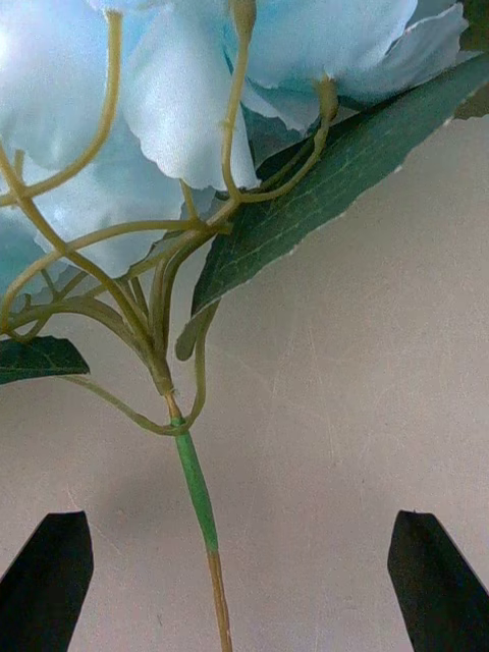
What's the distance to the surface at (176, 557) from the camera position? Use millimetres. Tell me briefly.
Somewhere near 116 mm.
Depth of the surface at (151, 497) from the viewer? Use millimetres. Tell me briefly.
Around 118 mm.
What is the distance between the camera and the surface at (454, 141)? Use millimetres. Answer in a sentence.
It's about 132 mm away.
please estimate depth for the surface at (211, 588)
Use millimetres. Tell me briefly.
Approximately 116 mm.
